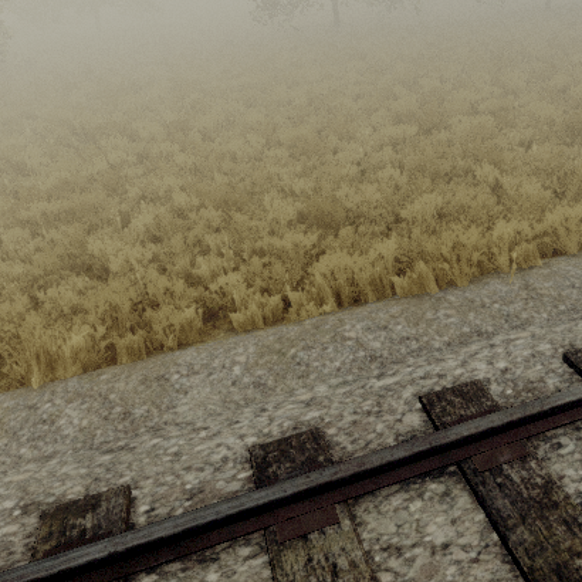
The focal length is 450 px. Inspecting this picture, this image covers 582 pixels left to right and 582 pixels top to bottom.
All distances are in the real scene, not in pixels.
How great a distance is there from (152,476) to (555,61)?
58.7 feet

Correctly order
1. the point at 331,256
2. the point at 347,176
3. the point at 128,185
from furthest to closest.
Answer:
the point at 128,185, the point at 347,176, the point at 331,256

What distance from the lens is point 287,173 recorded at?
8.56 meters

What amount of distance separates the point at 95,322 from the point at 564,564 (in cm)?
441

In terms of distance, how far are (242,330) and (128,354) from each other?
1.12 metres

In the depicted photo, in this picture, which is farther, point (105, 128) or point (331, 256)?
point (105, 128)

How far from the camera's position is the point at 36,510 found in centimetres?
297

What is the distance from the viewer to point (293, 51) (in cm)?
2241

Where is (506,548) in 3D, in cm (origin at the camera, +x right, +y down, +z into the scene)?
(114, 136, 230)

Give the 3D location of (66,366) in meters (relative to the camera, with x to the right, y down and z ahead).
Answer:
(-2.00, 0.68, 4.41)

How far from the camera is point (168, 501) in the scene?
9.42 ft

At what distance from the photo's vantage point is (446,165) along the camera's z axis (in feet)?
24.6

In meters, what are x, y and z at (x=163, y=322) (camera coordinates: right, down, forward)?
(-1.27, 0.32, 4.85)

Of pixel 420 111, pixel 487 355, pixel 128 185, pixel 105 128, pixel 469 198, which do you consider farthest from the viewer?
pixel 105 128

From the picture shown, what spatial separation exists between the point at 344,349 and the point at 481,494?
5.65 ft

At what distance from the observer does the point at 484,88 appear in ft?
40.7

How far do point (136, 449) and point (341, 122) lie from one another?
27.9ft

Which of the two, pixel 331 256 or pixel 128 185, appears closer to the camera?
pixel 331 256

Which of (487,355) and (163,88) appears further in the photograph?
(163,88)

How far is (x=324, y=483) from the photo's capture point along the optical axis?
254 centimetres

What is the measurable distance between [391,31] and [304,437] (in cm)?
2711

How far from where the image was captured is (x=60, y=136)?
11577 mm

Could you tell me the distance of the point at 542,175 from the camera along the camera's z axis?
7189 mm
